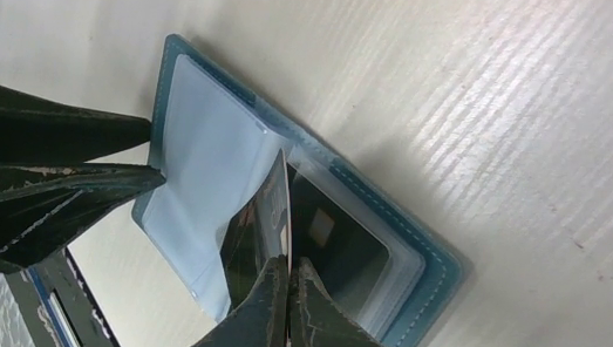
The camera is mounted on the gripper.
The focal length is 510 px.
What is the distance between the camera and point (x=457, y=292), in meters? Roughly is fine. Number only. 0.15
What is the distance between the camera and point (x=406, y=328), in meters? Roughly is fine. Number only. 0.15
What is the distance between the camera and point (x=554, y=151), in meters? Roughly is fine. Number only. 0.13
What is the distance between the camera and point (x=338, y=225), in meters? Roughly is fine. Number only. 0.16
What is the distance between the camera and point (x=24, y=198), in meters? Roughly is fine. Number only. 0.21
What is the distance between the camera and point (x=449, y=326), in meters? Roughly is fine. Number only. 0.15
